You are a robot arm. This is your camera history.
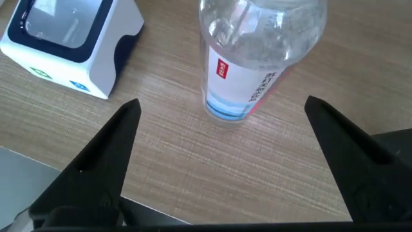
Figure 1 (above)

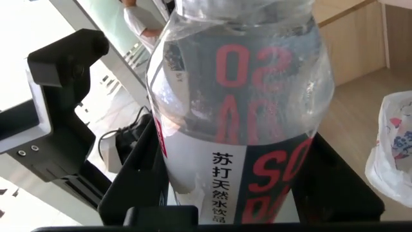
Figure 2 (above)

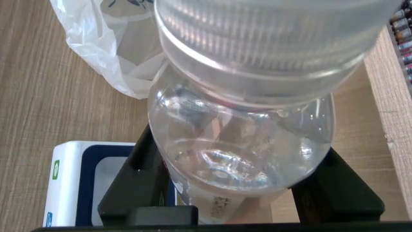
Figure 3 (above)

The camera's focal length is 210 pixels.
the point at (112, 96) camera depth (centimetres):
29.2
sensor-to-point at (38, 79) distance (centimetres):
23.9
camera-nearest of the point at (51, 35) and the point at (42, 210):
point at (42, 210)
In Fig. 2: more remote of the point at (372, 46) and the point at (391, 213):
point at (372, 46)
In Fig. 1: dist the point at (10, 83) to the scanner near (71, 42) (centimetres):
11.8
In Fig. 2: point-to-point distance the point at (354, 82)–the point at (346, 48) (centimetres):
14.1
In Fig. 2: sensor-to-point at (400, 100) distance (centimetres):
51.6
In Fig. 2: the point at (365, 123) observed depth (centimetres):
63.5
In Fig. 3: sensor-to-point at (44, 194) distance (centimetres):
22.1
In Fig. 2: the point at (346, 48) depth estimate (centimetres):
69.3
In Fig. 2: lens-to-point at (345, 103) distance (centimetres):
72.5
